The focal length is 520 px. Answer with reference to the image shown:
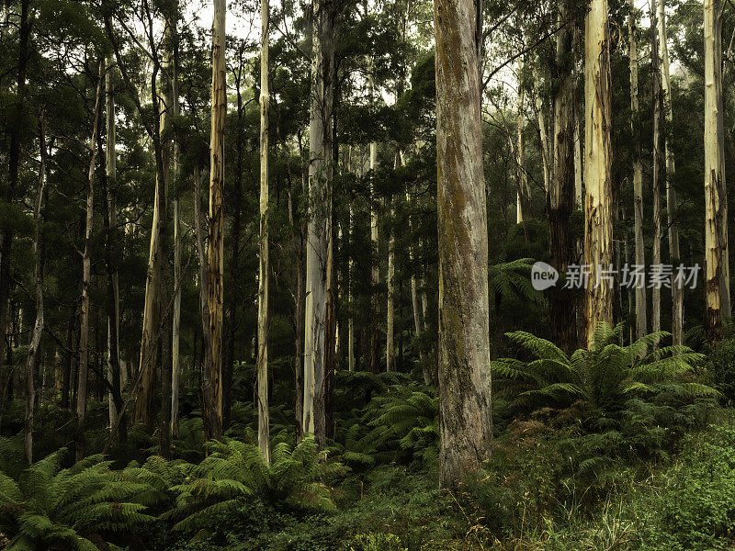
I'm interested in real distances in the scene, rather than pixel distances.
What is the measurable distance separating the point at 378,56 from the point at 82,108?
6989 mm

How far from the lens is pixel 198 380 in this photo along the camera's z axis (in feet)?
68.9

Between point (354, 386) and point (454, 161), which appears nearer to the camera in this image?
point (454, 161)

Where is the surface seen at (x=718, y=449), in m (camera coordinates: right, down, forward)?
(2.98, 1.48, 4.37)

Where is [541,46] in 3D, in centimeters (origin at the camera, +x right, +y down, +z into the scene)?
(439, -578, 1302)

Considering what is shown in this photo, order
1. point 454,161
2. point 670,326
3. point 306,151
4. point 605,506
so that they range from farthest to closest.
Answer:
1. point 670,326
2. point 306,151
3. point 454,161
4. point 605,506

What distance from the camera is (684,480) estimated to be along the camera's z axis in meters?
4.04

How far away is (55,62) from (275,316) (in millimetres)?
14099

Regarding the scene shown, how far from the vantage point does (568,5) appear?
1062 cm

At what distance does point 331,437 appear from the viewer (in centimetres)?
1060

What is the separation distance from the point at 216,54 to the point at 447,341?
26.6ft

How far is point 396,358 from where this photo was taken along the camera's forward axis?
2439cm

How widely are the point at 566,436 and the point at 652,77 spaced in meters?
16.8

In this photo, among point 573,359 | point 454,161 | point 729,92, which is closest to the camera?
point 454,161

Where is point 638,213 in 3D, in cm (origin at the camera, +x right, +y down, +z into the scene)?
(933, -214, 1778)

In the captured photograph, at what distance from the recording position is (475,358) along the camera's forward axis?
5238mm

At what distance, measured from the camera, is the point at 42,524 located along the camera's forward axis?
530cm

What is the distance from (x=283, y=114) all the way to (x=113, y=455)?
8.82 metres

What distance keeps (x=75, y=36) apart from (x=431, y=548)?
34.6ft

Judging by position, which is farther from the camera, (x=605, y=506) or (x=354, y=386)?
(x=354, y=386)

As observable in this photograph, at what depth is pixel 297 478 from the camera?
6340mm

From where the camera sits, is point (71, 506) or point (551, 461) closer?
point (551, 461)

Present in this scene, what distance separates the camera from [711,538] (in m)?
3.25
